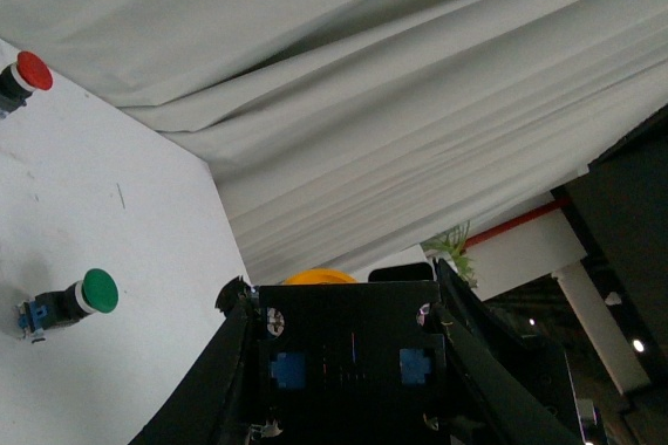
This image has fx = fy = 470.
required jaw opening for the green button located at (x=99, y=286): 0.028m
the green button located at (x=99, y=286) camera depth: 0.378m
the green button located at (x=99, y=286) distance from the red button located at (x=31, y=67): 0.210m
